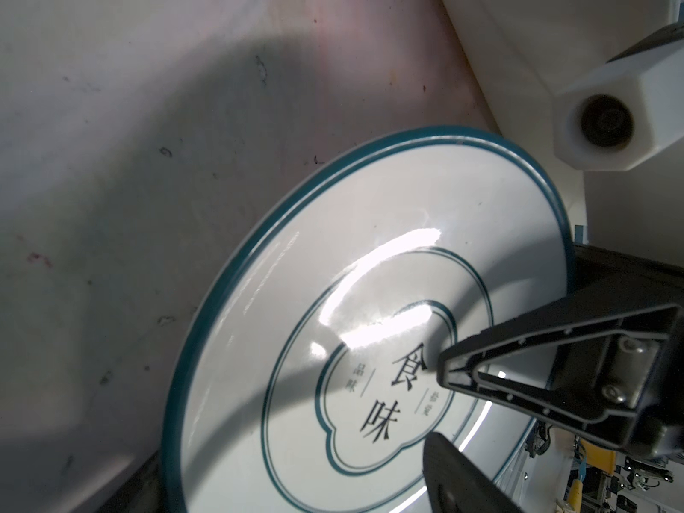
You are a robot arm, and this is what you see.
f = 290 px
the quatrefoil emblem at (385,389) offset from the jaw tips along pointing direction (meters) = 0.029
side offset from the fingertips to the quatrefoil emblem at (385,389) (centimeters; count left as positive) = -3.5
